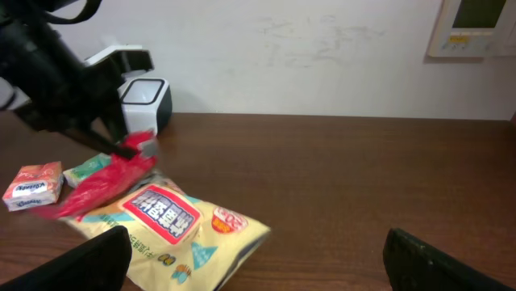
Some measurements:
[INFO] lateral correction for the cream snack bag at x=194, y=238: left
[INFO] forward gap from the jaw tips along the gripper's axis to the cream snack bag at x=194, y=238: 5.2 inches
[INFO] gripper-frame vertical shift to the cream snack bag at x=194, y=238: 5.1 inches down
